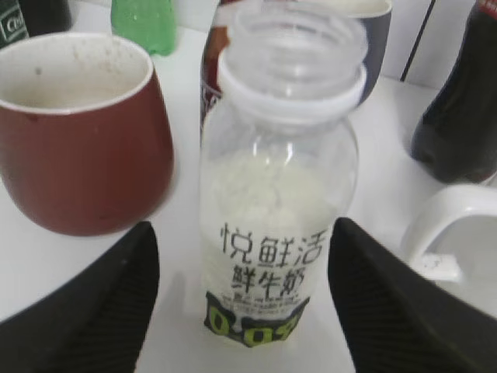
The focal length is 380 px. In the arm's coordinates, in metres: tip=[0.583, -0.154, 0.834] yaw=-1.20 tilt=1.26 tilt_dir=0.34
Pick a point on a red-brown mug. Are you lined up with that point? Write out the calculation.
Red-brown mug: at (87, 158)
Spot straight below the gripper: (246, 252)
Gap right in the picture ≈ -0.068 m
Gap up in the picture ≈ 0.057 m
Picture right, in the arm's axes = (cos(yaw), sin(yaw)) = (cos(-1.20), sin(-1.20)) = (0.362, -0.932)
Picture up, in the arm's axes = (-sin(yaw), cos(yaw)) = (0.932, 0.362)
Move = gap right × picture right + gap up × picture up = -0.068 × (0.362, -0.932) + 0.057 × (0.932, 0.362) = (0.029, 0.084) m
Target = tip + move = (0.583, -0.154) + (0.029, 0.084) = (0.612, -0.070) m
Distance to move = √(0.029² + 0.084²) = 0.089 m
Lined up (within 0.02 m)? 0.089 ≥ 0.02, so no
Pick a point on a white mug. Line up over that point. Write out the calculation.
White mug: at (449, 242)
Spot straight below the gripper: (246, 252)
Gap right in the picture ≈ 0.105 m
Gap up in the picture ≈ 0.042 m
Picture right, in the arm's axes = (cos(yaw), sin(yaw)) = (cos(-1.20), sin(-1.20)) = (0.362, -0.932)
Picture up, in the arm's axes = (-sin(yaw), cos(yaw)) = (0.932, 0.362)
Move = gap right × picture right + gap up × picture up = 0.105 × (0.362, -0.932) + 0.042 × (0.932, 0.362) = (0.077, -0.083) m
Target = tip + move = (0.583, -0.154) + (0.077, -0.083) = (0.660, -0.237) m
Distance to move = √(0.077² + (-0.083)²) = 0.113 m
Lined up before the move (within 0.02 m)? 0.113 ≥ 0.02, so no
